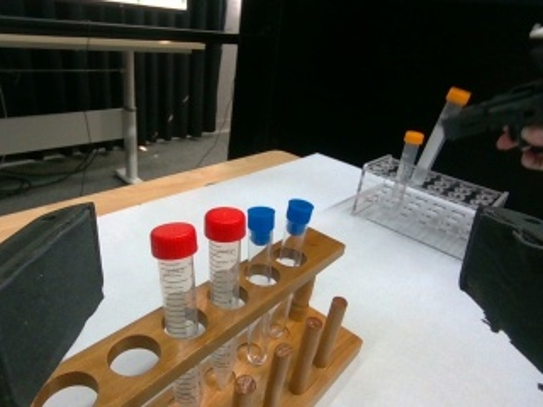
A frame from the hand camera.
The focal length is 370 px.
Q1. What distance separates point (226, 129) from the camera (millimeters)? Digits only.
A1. 2934

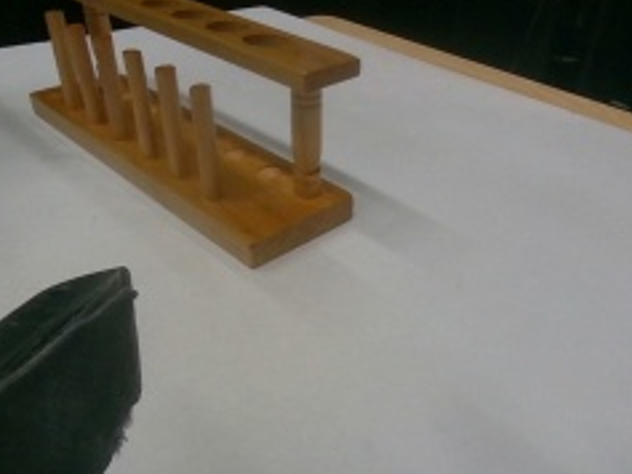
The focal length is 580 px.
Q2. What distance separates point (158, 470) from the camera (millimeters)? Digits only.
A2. 184

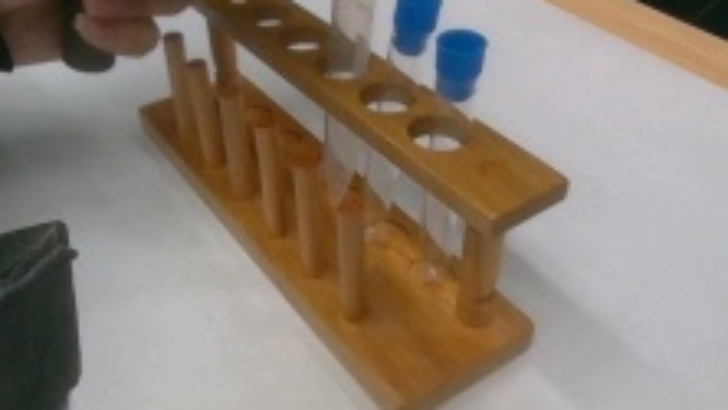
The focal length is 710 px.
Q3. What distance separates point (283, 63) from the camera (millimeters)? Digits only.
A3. 298

